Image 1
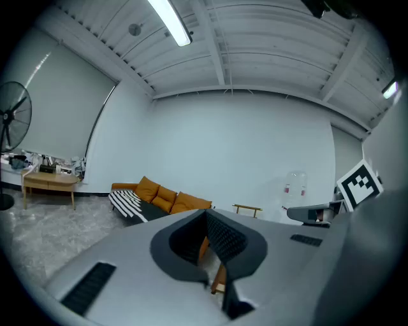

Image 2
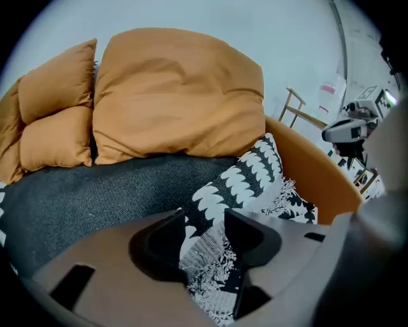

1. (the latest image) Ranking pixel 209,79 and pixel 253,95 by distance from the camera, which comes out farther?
Pixel 253,95
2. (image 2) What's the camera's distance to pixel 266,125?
0.35 meters
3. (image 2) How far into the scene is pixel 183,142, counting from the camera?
0.20 meters
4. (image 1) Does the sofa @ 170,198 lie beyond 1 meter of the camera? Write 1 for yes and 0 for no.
1
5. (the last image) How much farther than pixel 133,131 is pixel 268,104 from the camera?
0.37 meters
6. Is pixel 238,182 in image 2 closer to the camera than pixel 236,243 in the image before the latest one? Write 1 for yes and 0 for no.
0
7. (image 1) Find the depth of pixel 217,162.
1.43 meters
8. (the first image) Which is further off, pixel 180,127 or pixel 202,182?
Pixel 180,127
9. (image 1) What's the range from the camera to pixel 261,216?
1.09 meters
